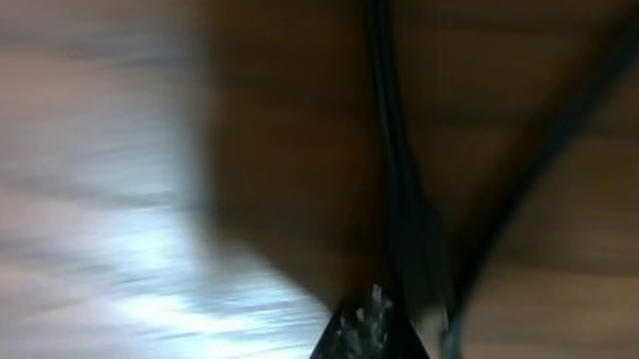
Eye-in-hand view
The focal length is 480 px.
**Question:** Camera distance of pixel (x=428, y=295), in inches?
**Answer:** 3.8 in

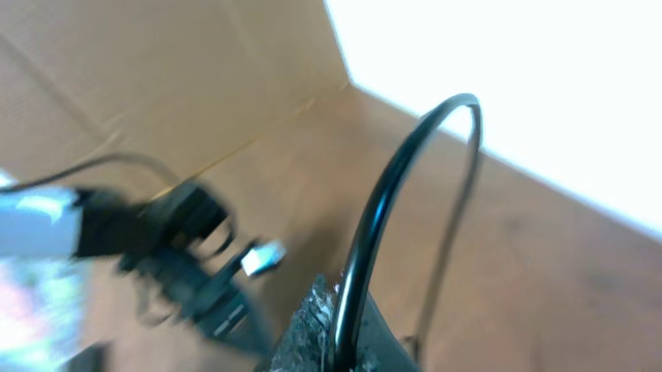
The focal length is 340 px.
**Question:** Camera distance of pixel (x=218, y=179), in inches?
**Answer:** 31.9 in

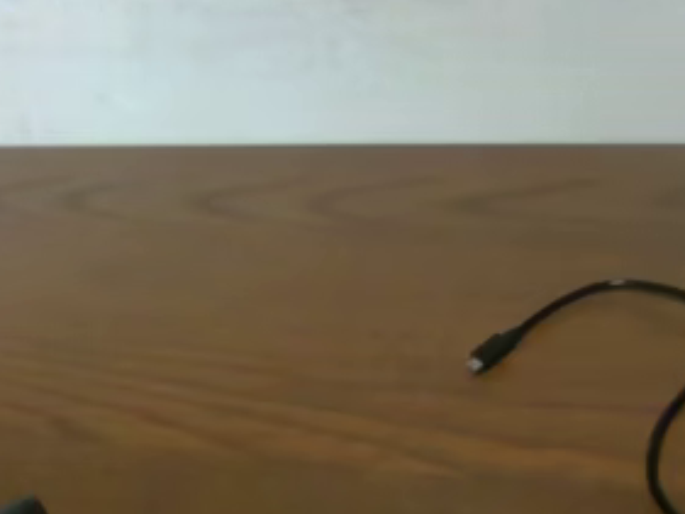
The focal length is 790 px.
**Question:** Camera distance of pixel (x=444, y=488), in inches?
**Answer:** 12.6 in

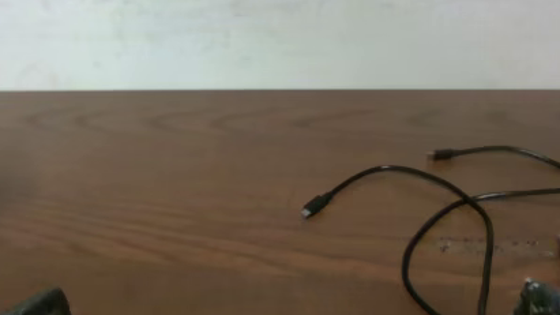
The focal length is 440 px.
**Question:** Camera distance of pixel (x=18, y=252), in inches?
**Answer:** 14.9 in

